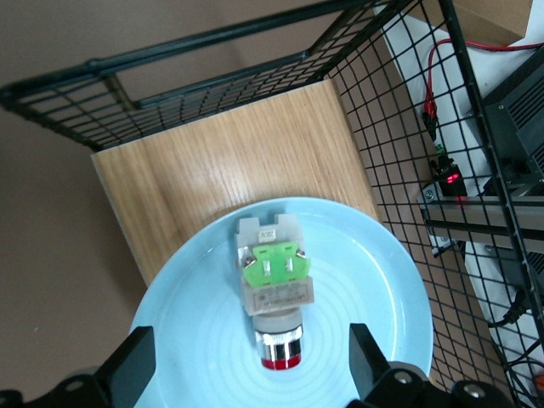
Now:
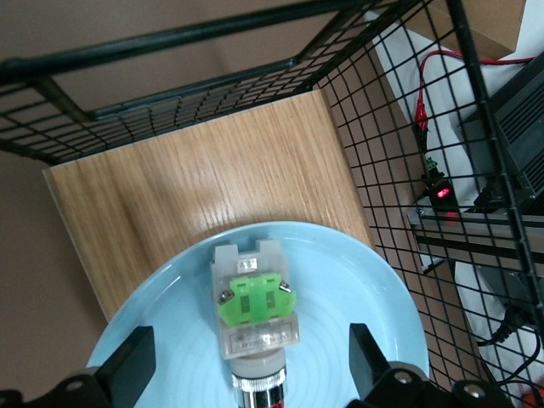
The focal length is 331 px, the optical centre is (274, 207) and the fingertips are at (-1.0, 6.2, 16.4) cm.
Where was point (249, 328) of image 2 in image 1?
[270, 289]
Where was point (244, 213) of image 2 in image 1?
[263, 192]
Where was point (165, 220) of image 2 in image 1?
[194, 198]
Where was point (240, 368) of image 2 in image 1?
[262, 324]
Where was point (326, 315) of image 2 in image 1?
[338, 284]
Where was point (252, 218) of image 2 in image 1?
[271, 196]
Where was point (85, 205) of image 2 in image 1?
[127, 185]
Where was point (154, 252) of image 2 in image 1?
[185, 226]
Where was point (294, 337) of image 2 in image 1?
[309, 298]
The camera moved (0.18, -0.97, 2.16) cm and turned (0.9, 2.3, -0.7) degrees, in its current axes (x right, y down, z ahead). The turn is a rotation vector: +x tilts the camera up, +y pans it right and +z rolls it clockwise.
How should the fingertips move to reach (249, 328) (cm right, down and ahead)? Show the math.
In image 1: (270, 289)
Lens distortion: small
Corrected for the turn = (270, 289) rotated by (-0.9, -2.3, 0.7) degrees = (256, 295)
Parallax in y = 295 - 328 = -33 px
Pixels from centre = 295 - 207 = 88 px
Depth = (focal length * move down - pixels from centre * move ahead) / parallax = (331 * (-0.97) - 88 * 2.16) / (-33) = (-321.07 - 190.08) / (-33) = -511.15 / (-33) = 15.5 cm
Right of the camera = (x - centre x) * depth / focal length = (249 - 274) * 15.5 / 331 = -1.2 cm
Down from the camera = (y - centre y) * depth / focal length = (328 - 207) * 15.5 / 331 = 5.7 cm
Offset = (right, down, depth) - fingertips = (-1.2, 5.7, 15.5) - (-1.0, 6.2, 16.4) = (-0.2, -0.5, -0.9) cm
Would the fingertips close on that exact spot? yes
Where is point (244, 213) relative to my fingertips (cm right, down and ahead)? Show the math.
In image 1: (263, 192)
Lens distortion: small
Corrected for the turn = (263, 192) rotated by (-0.9, -2.3, 0.7) degrees = (250, 197)
Parallax in y = 197 - 213 = -16 px
Pixels from centre = 197 - 207 = -10 px
Depth = (focal length * move down - pixels from centre * move ahead) / parallax = (331 * (-0.97) - (-10) * 2.16) / (-16) = (-321.07 - (-21.6)) / (-16) = -299.47 / (-16) = 18.7 cm
Right of the camera = (x - centre x) * depth / focal length = (244 - 274) * 18.7 / 331 = -1.7 cm
Down from the camera = (y - centre y) * depth / focal length = (213 - 207) * 18.7 / 331 = 0.3 cm
Offset = (right, down, depth) - fingertips = (-1.7, 0.3, 18.7) - (-1.0, 6.2, 16.4) = (-0.7, -5.9, 2.3) cm
Would the fingertips close on that exact spot? no
